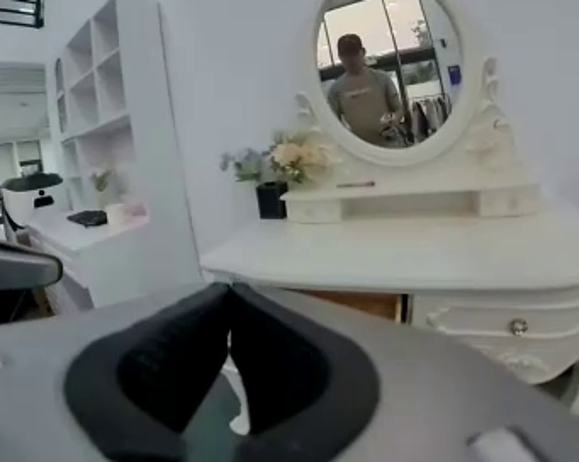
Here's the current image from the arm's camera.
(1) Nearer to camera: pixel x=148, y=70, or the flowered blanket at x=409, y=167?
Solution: Flowered blanket not visible
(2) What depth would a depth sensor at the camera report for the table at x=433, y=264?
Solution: 20.6 inches
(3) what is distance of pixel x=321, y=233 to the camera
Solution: 29.9 inches
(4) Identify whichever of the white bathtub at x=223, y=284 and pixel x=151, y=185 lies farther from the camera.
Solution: Not in view
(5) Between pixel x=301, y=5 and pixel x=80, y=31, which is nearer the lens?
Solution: Pixel x=301, y=5
